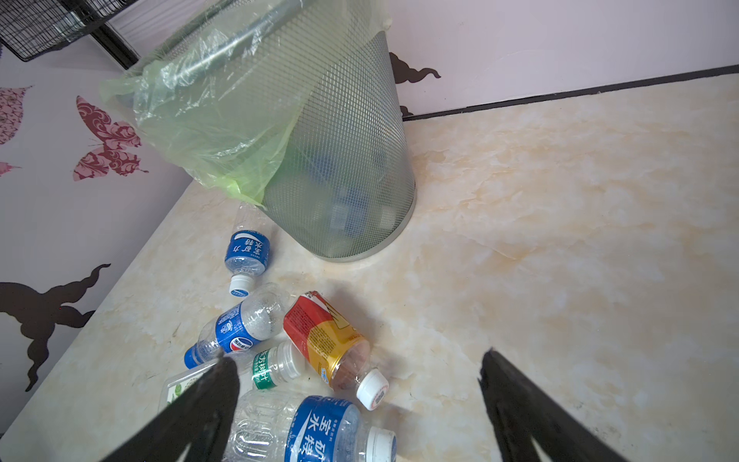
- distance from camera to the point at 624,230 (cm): 27.4
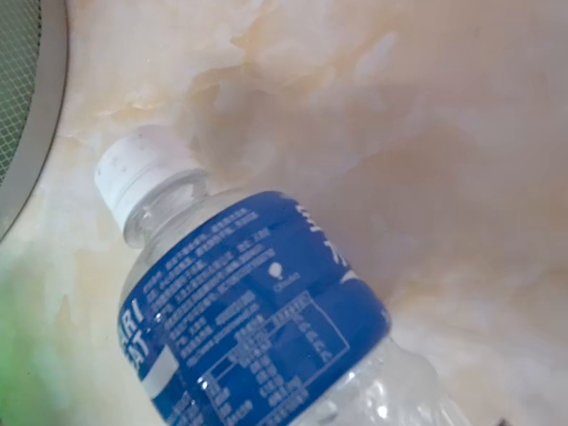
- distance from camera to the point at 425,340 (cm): 15.6
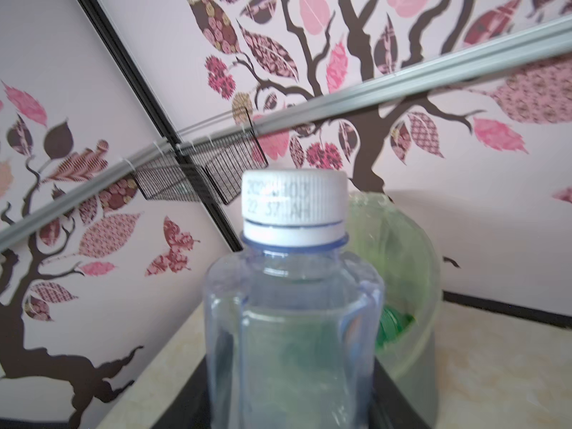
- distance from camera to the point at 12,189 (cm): 51.0
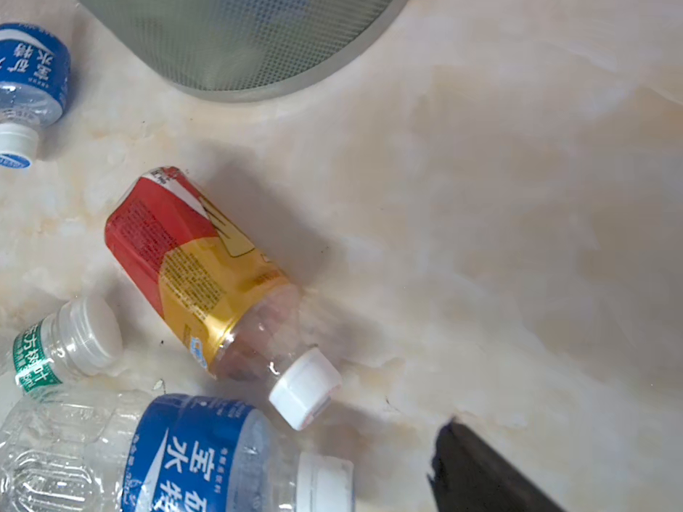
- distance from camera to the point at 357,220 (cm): 27.2
